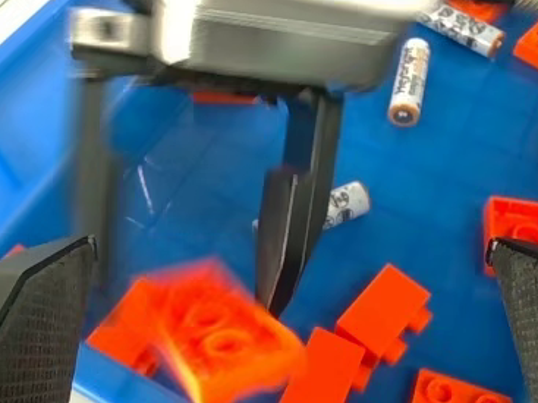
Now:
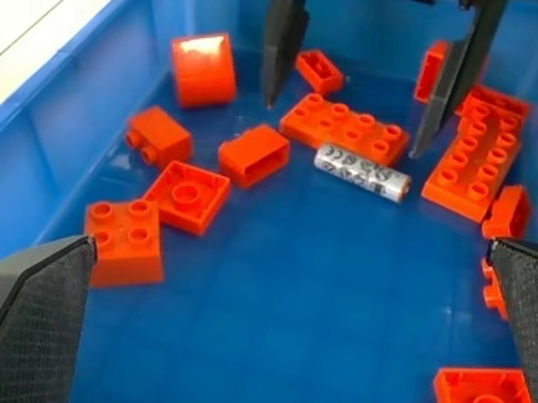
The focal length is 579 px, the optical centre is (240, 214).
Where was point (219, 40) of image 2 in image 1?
out of view
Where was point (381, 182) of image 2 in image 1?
[474, 35]
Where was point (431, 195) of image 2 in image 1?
[522, 53]
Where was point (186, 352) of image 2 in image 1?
[269, 160]
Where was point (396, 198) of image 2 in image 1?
[486, 52]
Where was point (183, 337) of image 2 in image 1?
[268, 149]
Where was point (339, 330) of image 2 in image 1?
[407, 159]
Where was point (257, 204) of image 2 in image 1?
hidden
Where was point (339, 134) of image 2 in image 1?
out of view
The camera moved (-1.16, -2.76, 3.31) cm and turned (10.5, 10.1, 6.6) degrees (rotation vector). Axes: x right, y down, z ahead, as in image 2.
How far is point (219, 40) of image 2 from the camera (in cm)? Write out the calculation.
Match in image 1: out of view, so can't triangulate
Depth by eye ≈ 29.3 cm
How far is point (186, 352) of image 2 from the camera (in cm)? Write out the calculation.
Match in image 1: (269, 160)
Lens distortion: small
Corrected for the turn = (269, 160) rotated by (-10.5, -10.1, -6.6) degrees = (166, 269)
Shift in y = 269 - 352 = -83 px
Pixels from centre = 269 - 214 = 55 px
Depth = (focal length * move down - pixels from centre * move ahead) / shift = (579 * (-2.76) - 55 * 3.31) / (-83) = (-1598.04 - 182.05) / (-83) = -1780.09 / (-83) = 21.4 cm
